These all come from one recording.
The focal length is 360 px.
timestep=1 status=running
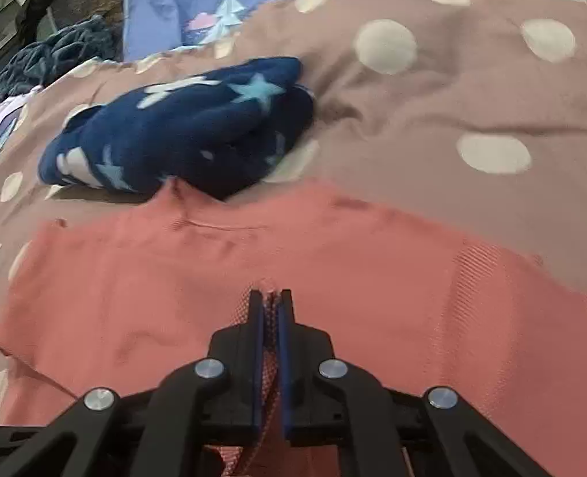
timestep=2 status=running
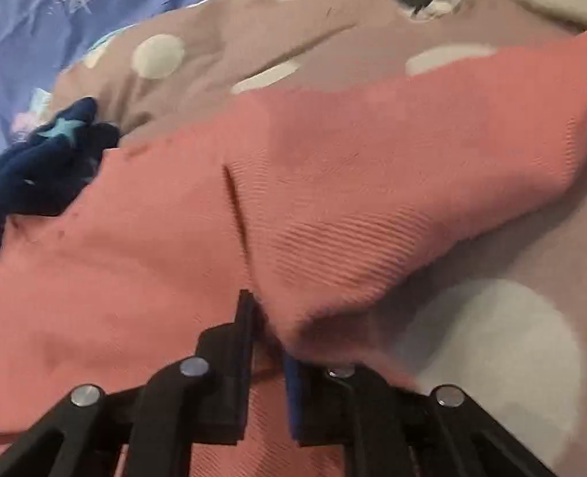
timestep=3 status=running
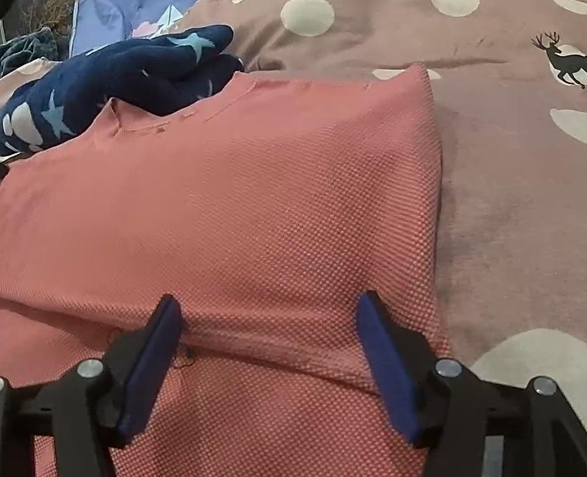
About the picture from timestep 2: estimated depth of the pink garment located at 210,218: 6 inches
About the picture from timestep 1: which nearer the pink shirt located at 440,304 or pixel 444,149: the pink shirt located at 440,304
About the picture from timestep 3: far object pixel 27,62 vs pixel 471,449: pixel 27,62
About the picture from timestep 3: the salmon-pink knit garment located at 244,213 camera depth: 6 inches
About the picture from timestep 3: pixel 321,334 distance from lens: 4 inches
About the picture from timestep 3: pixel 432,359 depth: 3 inches
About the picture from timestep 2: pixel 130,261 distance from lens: 6 inches
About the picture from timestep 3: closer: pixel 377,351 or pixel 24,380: pixel 377,351
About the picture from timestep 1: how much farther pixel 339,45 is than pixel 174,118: 3 inches
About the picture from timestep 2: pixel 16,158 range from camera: 10 inches
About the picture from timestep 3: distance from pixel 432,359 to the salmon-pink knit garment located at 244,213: 4 inches
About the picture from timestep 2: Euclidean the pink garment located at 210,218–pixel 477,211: 4 inches
